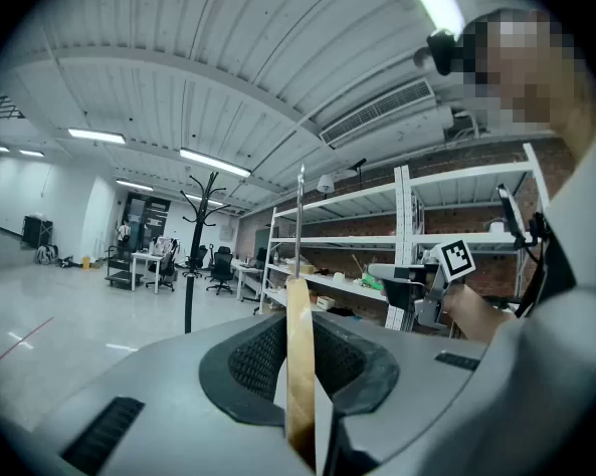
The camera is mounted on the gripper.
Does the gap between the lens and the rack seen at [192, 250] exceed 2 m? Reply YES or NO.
NO
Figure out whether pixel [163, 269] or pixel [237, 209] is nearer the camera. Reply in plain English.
Depth-wise, of pixel [237, 209] and pixel [163, 269], the nearer is pixel [163, 269].
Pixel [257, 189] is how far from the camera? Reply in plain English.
From the viewpoint of this photo, pixel [257, 189] is 4.03 m away.
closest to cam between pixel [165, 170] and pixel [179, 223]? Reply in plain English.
Comparing pixel [165, 170] with pixel [179, 223], the nearer to the camera is pixel [165, 170].
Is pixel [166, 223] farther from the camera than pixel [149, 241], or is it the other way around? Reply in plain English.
Depth comparison of pixel [166, 223] and pixel [149, 241]: the farther is pixel [166, 223].
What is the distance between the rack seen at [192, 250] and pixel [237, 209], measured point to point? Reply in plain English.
The straight-line distance between the rack seen at [192, 250] and pixel [237, 209] is 5.19 m.
